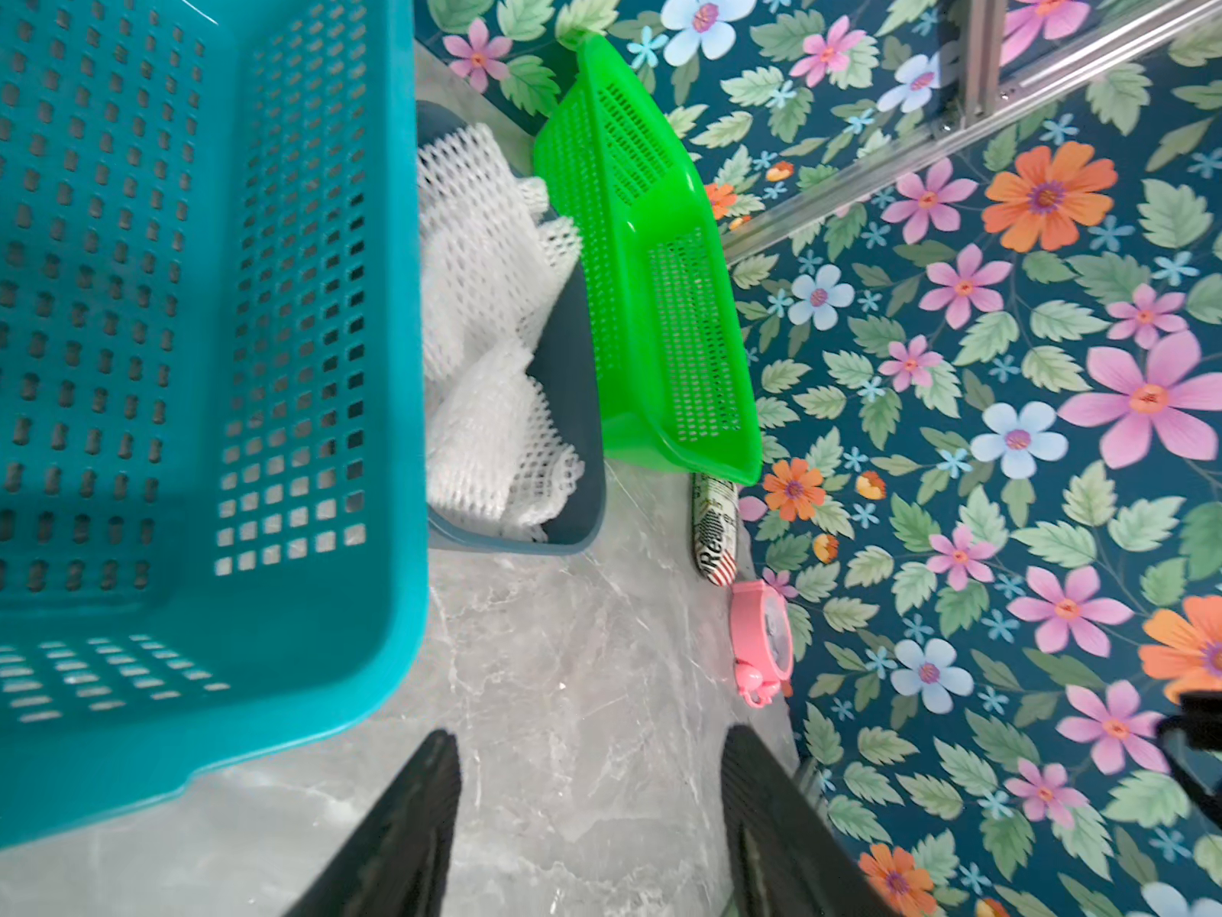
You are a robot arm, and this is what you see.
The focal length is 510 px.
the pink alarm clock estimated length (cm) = 14.3
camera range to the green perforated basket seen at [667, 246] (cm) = 64.4
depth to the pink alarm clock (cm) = 61.5
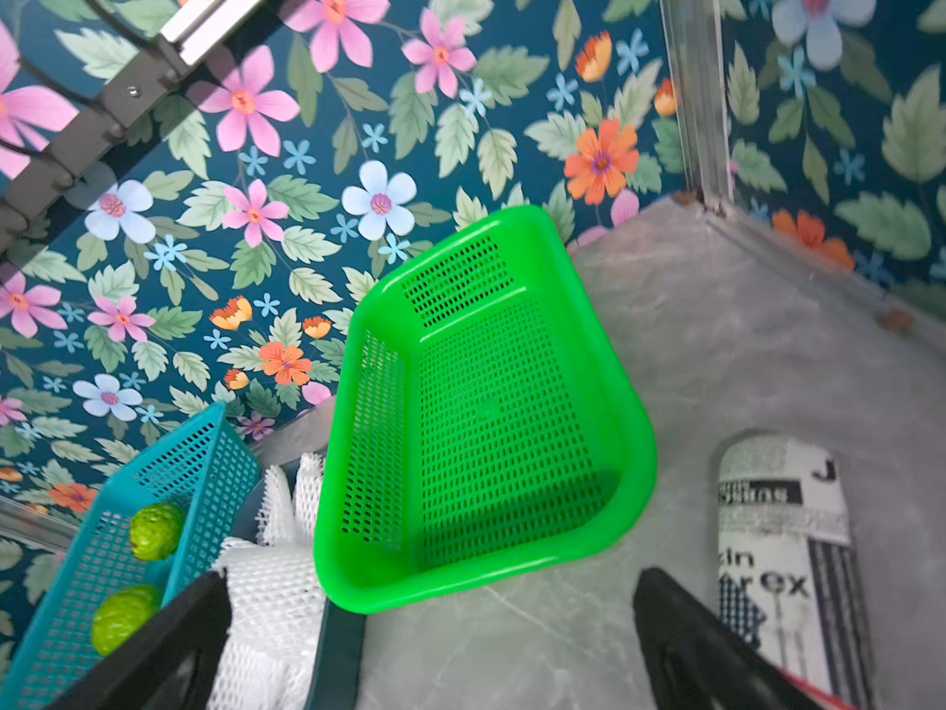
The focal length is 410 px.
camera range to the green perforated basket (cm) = 40.0
